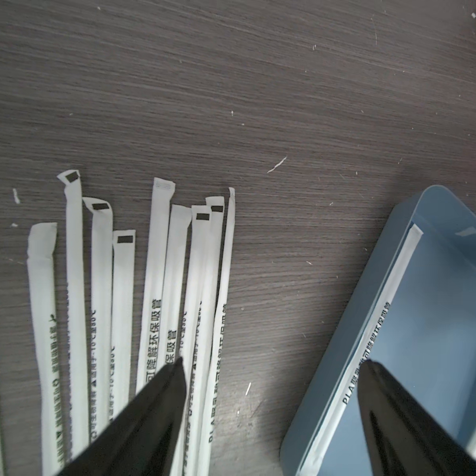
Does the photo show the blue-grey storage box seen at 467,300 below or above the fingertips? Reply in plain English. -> The blue-grey storage box seen at 467,300 appears above the fingertips in the photo.
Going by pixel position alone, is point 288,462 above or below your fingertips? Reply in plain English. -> Point 288,462 appears below the fingertips in the picture.
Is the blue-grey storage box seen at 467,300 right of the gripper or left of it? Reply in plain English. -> That's right.
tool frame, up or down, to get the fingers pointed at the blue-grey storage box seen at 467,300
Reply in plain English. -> It's down.
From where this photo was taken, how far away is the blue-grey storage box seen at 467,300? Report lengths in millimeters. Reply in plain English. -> About 282 millimeters from the camera.
